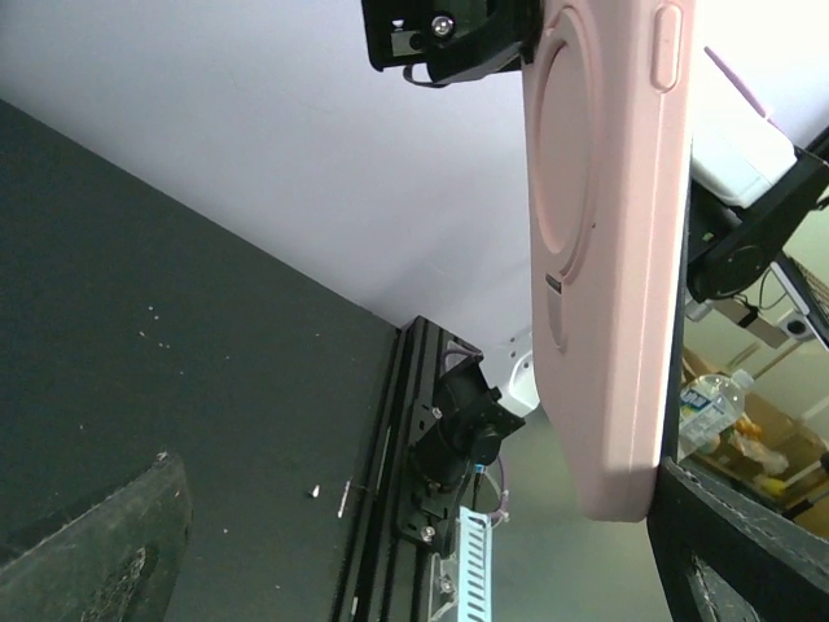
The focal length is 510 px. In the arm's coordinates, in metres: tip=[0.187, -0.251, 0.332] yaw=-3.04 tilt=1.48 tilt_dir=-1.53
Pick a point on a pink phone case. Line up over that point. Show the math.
Pink phone case: at (605, 83)
Where the gripper would land: below the picture
Error right in the picture ~ -0.010 m
Error up in the picture ~ 0.025 m
Picture right, in the arm's axes = (cos(yaw), sin(yaw)) = (cos(-3.04), sin(-3.04)) = (-0.995, -0.101)
Picture up, in the arm's axes = (-sin(yaw), cos(yaw)) = (0.101, -0.995)
Move = error right * picture right + error up * picture up = -0.010 * (-0.995, -0.101) + 0.025 * (0.101, -0.995) = (0.012, -0.024) m
New position = tip + move = (0.187, -0.251) + (0.012, -0.024) = (0.199, -0.275) m
Length of the move = sqrt(0.012**2 + (-0.024)**2) = 0.027 m
Already lined up (within 0.02 m)? 0.027 >= 0.02, so no
